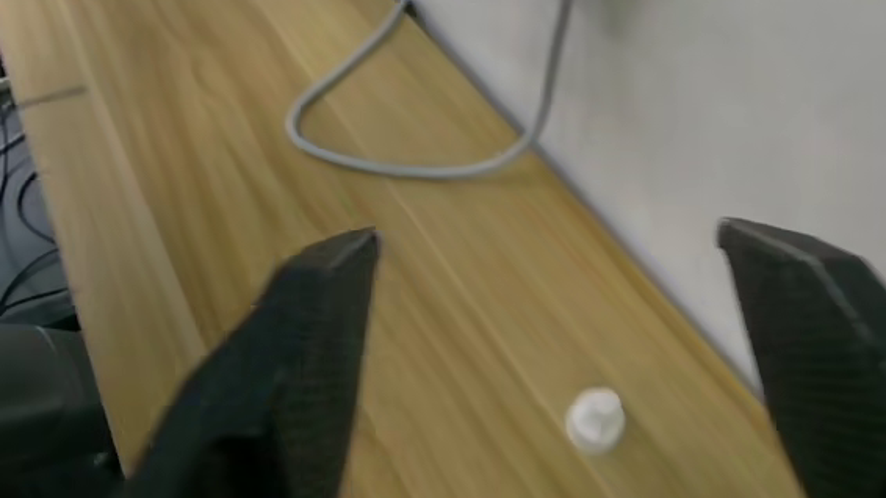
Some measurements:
To slip past the white cap at (597, 418) without contact, should the gripper travel along the left or right part of the frame?
Left
If a crop mistakenly cut the white cap at (597, 418) out of the photo, which half was kept, right or left?
Left
